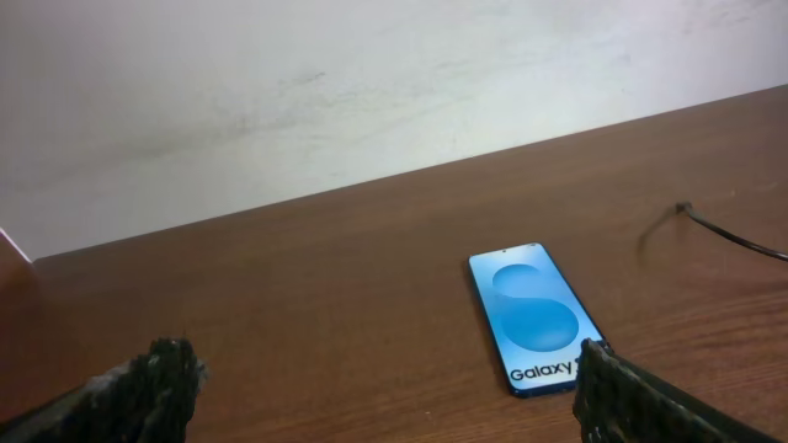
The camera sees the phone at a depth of 31.1 cm.
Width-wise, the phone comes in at 7.5 cm.
